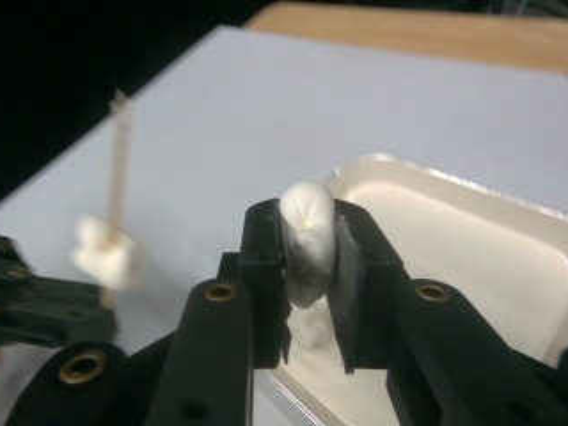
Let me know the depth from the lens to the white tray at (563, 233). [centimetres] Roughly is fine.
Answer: Depth: 19 centimetres.
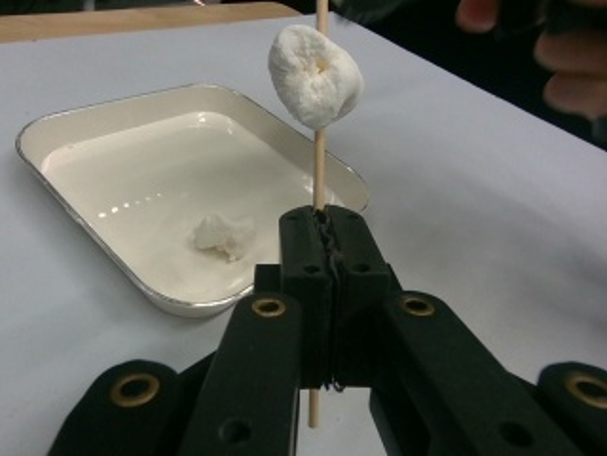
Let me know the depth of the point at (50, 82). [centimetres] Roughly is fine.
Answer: Depth: 27 centimetres.
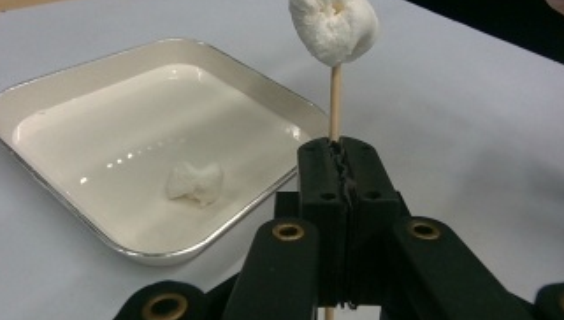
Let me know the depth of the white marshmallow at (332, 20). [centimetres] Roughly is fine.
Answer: Depth: 11 centimetres.
